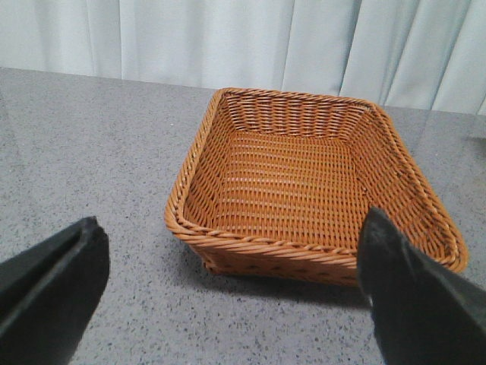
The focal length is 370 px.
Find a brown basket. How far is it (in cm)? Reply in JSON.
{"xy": [284, 172], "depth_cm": 47.1}
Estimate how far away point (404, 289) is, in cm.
8.3
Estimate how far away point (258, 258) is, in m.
0.29
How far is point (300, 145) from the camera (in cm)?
54.1
